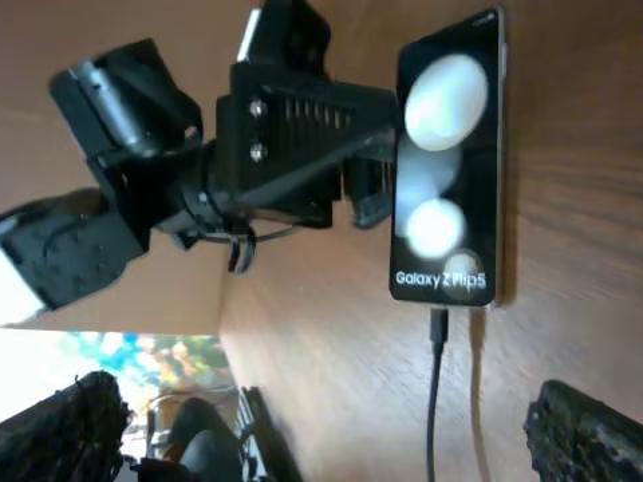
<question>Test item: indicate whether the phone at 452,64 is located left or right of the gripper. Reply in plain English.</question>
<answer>Relative to the end effector, the phone falls on the right.</answer>
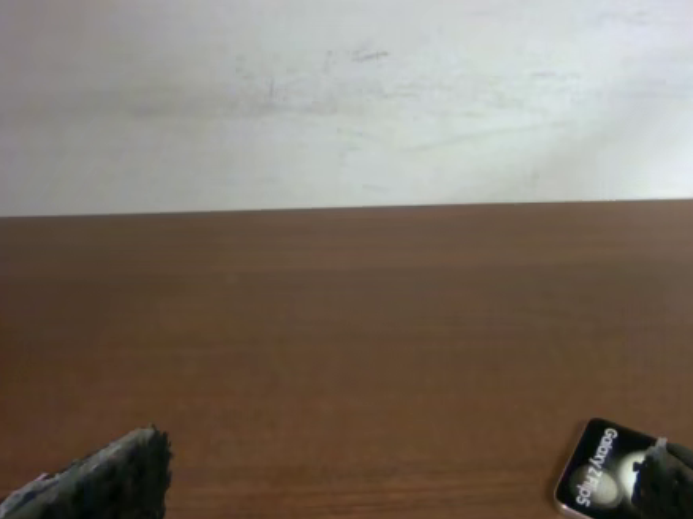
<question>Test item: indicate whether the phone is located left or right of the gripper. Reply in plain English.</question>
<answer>Relative to the end effector, the phone falls on the right.</answer>
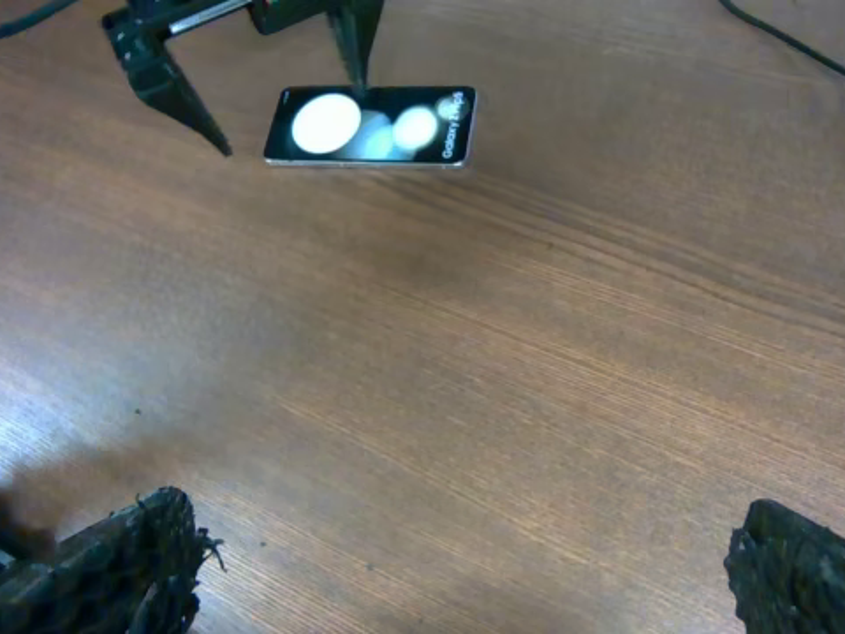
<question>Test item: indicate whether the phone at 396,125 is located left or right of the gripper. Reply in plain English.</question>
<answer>Relative to the end effector, the phone at 396,125 falls on the left.</answer>
